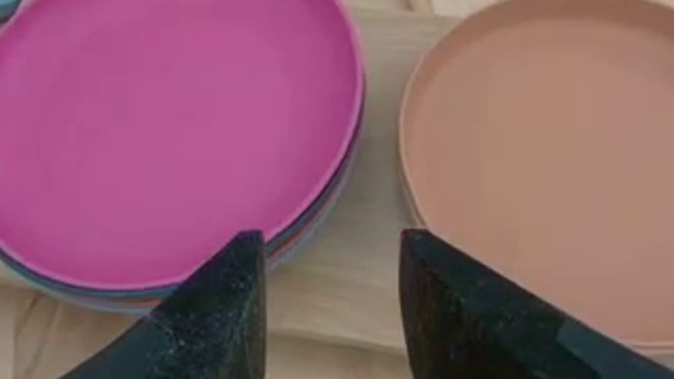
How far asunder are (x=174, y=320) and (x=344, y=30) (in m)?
0.268

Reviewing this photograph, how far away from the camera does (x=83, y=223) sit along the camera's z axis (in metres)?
0.302

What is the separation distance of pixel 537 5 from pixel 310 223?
0.582ft

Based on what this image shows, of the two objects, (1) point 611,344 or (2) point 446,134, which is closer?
(1) point 611,344

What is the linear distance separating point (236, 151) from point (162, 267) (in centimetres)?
6.7

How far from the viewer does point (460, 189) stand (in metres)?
0.340

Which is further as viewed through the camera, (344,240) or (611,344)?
(344,240)

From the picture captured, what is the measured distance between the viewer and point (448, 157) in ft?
1.140

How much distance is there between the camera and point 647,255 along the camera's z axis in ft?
1.065

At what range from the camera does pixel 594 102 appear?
36.1 cm

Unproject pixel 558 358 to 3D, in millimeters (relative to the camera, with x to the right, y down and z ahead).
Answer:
(21, 16, 70)

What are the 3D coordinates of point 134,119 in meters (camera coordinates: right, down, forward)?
(-0.100, -0.034, 0.331)

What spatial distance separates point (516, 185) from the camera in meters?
0.343

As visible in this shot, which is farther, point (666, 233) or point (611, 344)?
point (666, 233)

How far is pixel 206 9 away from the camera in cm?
35.5

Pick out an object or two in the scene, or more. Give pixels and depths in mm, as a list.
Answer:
- shelf [331, 314]: 320 mm

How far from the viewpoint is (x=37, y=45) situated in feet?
1.111

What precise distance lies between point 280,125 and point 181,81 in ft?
0.197
